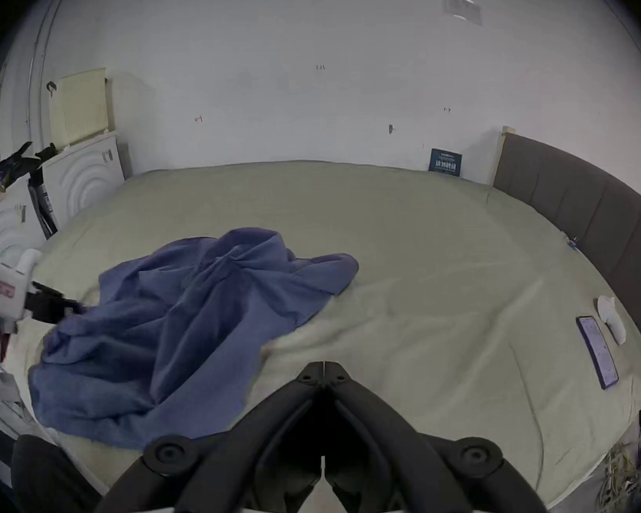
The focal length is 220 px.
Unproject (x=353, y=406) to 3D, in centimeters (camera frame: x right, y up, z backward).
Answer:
(1.2, -5.4, -6.8)

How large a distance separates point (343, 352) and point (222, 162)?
1.16 meters

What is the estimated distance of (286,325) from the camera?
0.24 metres

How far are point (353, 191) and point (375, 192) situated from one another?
64 mm

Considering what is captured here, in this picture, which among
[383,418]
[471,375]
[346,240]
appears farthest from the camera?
[346,240]

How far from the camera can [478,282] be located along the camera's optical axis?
30.1 cm

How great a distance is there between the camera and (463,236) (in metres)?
0.42

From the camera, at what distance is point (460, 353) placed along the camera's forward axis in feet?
0.68

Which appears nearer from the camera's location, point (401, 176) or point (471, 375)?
point (471, 375)

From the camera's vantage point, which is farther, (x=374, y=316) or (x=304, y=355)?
(x=374, y=316)

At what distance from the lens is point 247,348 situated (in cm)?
19.9

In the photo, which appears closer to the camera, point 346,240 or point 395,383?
point 395,383

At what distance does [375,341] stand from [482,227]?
446mm

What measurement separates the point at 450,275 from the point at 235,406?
0.34 meters

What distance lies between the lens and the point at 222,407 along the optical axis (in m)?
0.15

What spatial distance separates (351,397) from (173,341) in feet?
0.66

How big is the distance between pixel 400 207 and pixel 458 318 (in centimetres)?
34.4

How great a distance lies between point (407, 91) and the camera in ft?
2.56

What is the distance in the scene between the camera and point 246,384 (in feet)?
0.58

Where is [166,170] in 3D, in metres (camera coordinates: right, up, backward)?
(-0.898, 0.508, -1.033)

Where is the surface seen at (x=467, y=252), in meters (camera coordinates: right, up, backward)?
(0.284, 0.011, -0.370)

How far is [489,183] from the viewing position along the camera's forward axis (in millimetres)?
931

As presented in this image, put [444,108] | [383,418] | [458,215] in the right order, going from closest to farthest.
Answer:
[383,418] < [458,215] < [444,108]
